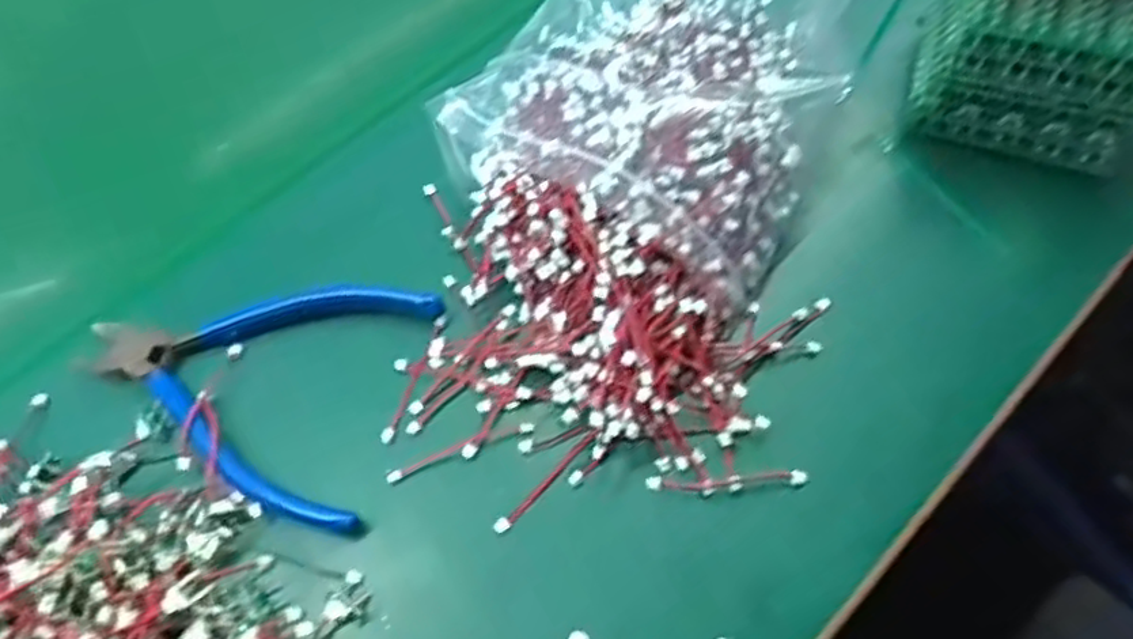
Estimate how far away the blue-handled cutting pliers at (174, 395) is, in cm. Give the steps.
Opposite edges: (94, 366), (444, 306)
Actual span parallel to the image plane ≈ 14.3 cm
Span in the image = √((444 − 94)² + (366 − 306)²) = 355 px
Focal length ≈ 810 px
Depth = focal length × actual span / span in the image = 810 × 14.3 / 355 = 32.6 cm
